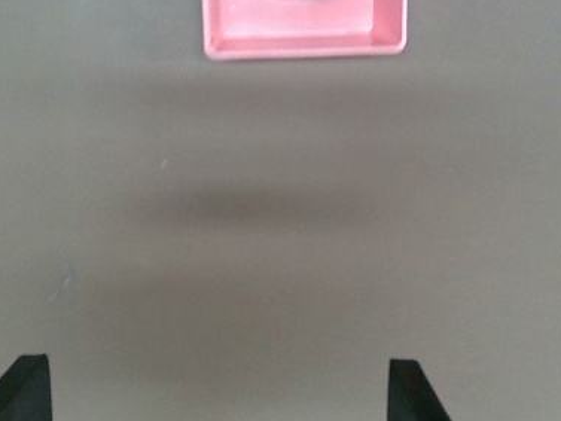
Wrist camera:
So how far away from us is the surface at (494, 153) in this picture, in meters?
0.513 meters
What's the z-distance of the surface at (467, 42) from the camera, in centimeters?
47.8 centimeters
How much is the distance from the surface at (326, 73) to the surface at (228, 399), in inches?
13.0 inches
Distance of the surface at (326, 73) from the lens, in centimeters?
47.8 centimeters
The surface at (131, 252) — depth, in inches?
20.5 inches
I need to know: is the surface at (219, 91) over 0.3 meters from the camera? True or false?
true
